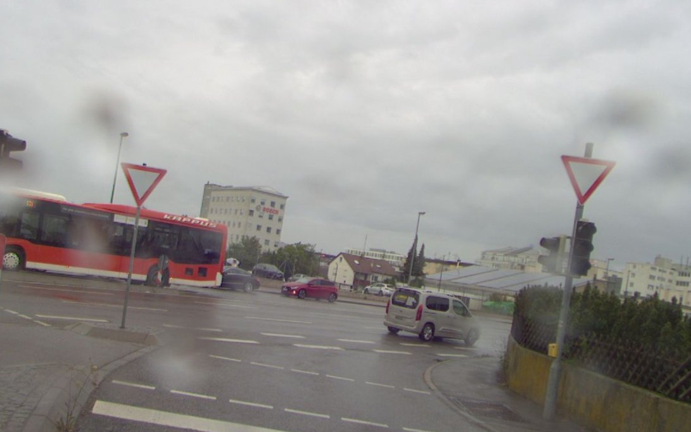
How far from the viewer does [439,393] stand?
1132 cm

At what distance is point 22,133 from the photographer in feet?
13.6

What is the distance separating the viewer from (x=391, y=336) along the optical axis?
22750 millimetres

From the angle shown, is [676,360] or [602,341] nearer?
[676,360]

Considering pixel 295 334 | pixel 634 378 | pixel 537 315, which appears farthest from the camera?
pixel 295 334

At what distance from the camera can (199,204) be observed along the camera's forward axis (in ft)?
37.5

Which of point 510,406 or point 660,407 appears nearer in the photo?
point 660,407

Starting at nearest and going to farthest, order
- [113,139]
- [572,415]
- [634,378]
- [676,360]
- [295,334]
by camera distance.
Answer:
[676,360]
[634,378]
[572,415]
[113,139]
[295,334]

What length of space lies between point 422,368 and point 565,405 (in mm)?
5017

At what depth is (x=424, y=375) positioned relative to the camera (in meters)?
13.6

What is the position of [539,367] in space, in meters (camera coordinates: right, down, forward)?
(3.58, 2.74, 11.82)

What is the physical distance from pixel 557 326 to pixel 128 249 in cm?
1858

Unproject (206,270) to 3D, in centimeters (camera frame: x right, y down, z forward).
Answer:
(-628, 235, 2765)

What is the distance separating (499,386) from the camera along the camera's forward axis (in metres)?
13.7

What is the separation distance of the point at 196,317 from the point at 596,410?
442 inches

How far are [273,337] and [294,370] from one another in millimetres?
4985

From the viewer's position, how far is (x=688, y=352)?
8027mm

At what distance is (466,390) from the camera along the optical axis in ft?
39.6

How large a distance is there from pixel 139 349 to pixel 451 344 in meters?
15.6

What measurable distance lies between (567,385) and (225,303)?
16139 millimetres

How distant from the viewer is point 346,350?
15.9 metres

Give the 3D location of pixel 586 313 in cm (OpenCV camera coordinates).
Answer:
(411, 162, 1101)
